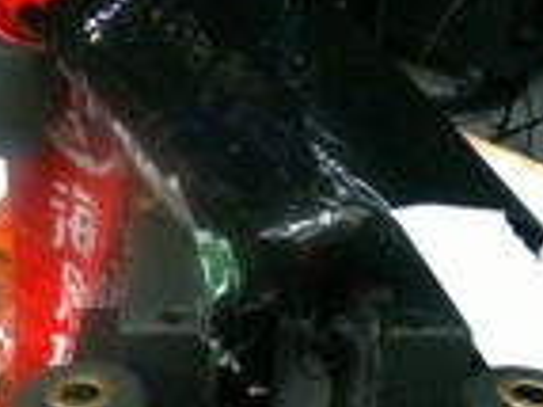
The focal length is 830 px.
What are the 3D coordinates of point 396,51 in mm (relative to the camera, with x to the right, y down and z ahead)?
(262, -326, 1827)

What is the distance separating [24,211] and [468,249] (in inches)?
14.20

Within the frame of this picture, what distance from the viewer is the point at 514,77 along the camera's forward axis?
1.869m

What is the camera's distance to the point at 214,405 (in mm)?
79

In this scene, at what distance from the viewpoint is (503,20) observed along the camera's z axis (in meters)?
1.714

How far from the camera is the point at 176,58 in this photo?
98 mm

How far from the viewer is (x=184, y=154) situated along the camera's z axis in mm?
90

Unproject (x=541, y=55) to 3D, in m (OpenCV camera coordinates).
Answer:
(0.568, -0.315, 1.848)

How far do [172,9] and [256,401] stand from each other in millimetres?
52

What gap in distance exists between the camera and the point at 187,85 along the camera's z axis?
0.314 ft

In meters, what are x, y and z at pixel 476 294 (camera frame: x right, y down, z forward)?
(0.108, 0.049, 0.457)

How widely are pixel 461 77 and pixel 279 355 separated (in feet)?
6.133

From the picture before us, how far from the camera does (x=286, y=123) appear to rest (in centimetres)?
9.3

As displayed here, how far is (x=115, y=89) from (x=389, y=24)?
5.657 feet

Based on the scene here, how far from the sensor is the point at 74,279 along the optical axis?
16.2 centimetres

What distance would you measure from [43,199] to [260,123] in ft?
0.270

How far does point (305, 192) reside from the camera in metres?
0.087
